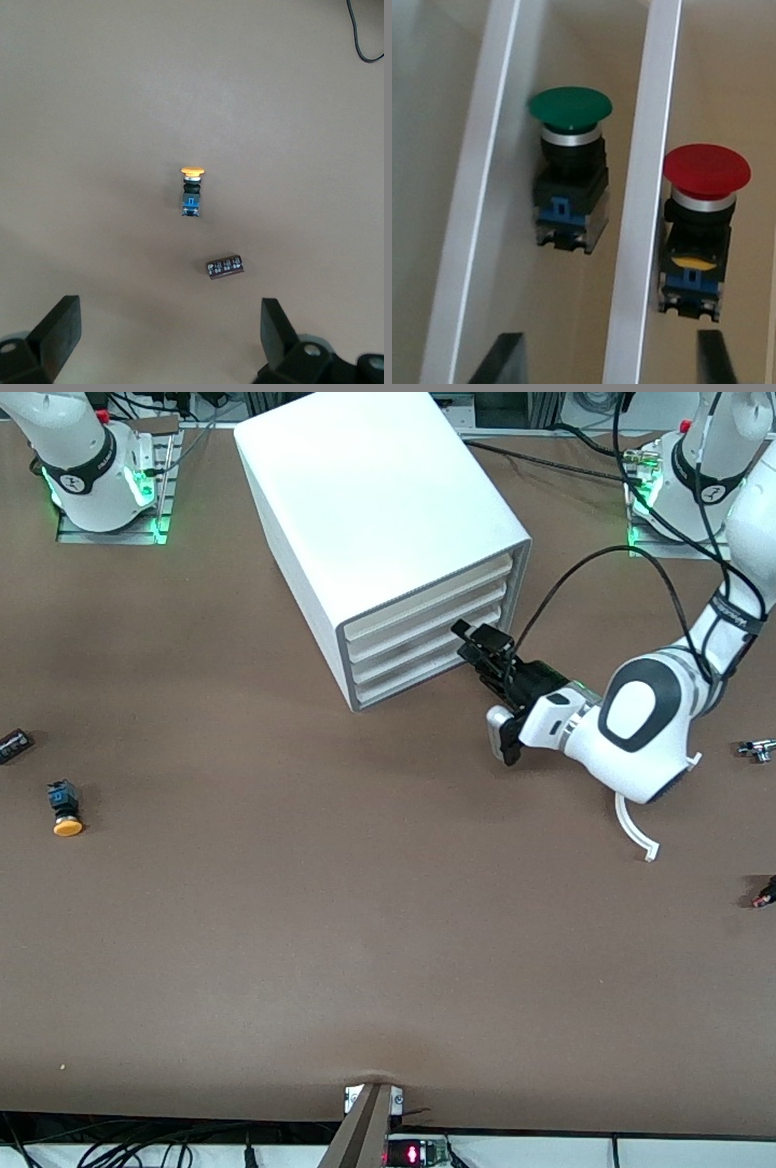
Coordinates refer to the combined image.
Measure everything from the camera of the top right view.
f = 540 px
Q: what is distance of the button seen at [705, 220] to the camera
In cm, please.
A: Close to 22.5 centimeters.
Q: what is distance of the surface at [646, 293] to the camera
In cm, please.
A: Close to 18.7 centimeters.
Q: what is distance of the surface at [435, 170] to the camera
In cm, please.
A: Close to 29.8 centimeters.
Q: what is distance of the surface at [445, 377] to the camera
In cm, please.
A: Close to 20.1 centimeters.
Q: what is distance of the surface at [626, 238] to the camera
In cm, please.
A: Close to 19.1 centimeters.
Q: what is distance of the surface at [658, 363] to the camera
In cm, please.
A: Close to 23.9 centimeters.
